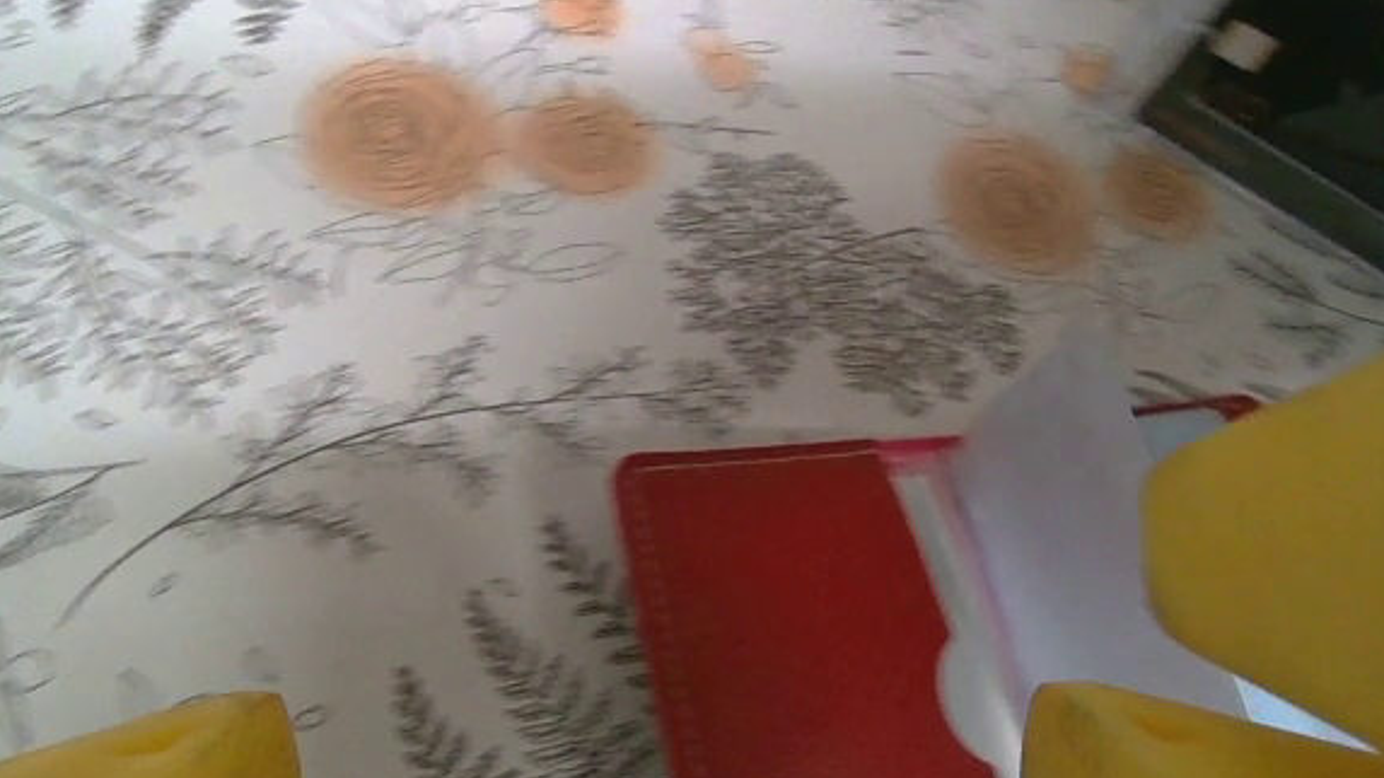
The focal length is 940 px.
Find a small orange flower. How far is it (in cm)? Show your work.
Location: (578, 8)
Edge pixels: (539, 8), (621, 8)
Apparent span = 621 - 539 = 82 px
Physical span ~ 2.0 cm
Distance = focal length * physical span / apparent span = 940 * 2.0 / 82 = 22.9 cm
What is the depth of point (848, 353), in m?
0.20
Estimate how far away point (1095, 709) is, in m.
0.09
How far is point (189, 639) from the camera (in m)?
0.16
